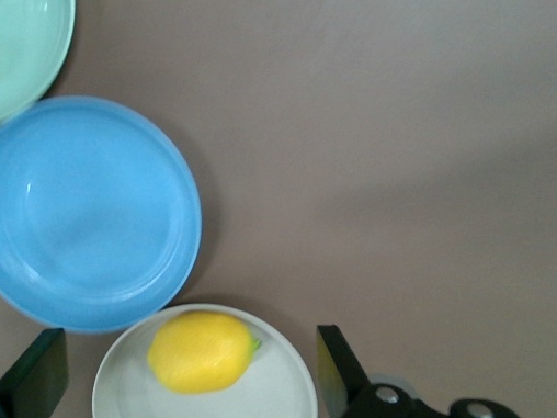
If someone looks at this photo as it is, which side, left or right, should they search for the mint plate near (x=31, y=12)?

Left.

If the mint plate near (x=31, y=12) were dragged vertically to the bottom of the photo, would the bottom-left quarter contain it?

Yes.

